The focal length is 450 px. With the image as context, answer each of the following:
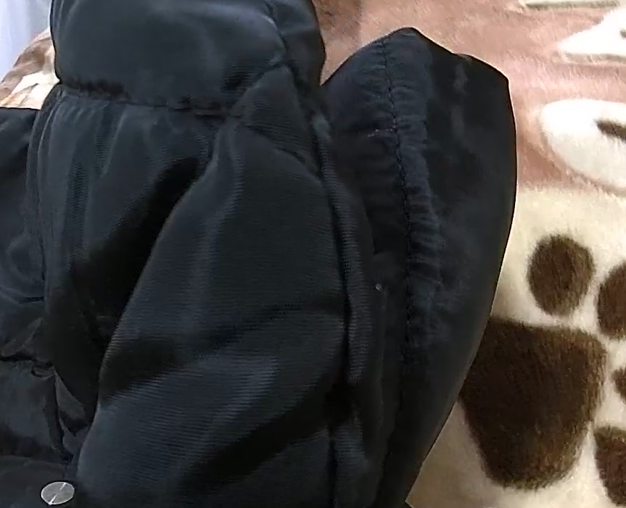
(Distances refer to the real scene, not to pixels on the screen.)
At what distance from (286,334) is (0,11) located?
1.887 meters

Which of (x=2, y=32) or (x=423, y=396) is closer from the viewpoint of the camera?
(x=423, y=396)

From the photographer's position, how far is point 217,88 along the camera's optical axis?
0.070 metres

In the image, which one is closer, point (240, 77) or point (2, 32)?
point (240, 77)

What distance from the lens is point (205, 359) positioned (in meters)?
0.057

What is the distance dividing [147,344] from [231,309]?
13 mm

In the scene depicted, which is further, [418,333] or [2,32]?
[2,32]

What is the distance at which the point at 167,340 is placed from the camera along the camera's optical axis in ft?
0.189

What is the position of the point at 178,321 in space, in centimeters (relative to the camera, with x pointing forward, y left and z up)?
(5.8, 1.8, -0.9)

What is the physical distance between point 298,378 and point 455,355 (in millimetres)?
37

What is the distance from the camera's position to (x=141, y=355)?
0.058m

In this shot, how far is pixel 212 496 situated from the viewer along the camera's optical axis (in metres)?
0.050

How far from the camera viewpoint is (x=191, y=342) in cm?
5.7

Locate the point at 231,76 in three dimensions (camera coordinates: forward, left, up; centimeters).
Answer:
(7.0, 1.2, 3.0)

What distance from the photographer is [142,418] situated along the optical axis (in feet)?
0.179

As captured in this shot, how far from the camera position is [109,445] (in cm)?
5.4

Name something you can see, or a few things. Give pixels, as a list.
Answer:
- jacket (195, 216)
